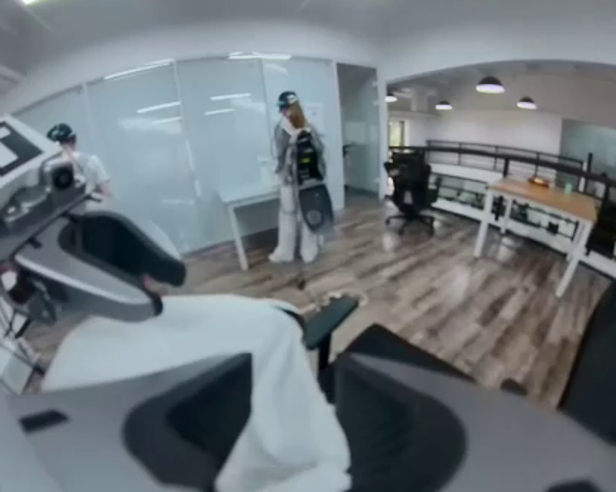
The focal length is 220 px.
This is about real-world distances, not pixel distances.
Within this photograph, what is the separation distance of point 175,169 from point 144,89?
1063 mm

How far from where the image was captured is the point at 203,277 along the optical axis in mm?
2238

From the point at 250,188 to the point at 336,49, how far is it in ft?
8.670

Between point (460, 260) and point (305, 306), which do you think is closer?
point (305, 306)

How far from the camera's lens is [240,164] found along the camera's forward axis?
2.787m

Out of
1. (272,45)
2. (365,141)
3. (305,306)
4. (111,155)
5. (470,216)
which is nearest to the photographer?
(305,306)

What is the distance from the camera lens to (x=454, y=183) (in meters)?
3.618

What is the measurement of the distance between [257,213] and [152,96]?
203.2cm

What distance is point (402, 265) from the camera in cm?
211.2

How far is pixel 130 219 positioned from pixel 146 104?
118.94 inches

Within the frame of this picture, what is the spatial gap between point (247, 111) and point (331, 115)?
4.327 ft

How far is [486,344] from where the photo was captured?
1.176 m

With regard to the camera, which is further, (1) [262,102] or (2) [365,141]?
(2) [365,141]

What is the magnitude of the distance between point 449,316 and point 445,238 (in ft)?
4.472

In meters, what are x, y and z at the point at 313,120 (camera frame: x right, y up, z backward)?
(0.105, 1.867, -3.058)

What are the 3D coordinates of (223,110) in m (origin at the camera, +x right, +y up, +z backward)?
(-1.044, 1.727, -2.440)

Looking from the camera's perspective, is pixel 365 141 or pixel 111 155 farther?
pixel 365 141

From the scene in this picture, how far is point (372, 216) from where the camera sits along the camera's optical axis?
132.91 inches

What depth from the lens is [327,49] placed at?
271.6 cm

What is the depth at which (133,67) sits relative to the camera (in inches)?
68.32

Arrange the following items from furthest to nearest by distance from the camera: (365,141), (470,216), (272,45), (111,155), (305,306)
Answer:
(365,141)
(470,216)
(272,45)
(111,155)
(305,306)

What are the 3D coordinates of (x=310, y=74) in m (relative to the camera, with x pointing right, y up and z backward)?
(0.075, 2.491, -2.774)

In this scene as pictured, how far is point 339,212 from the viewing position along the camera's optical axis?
12.148 feet
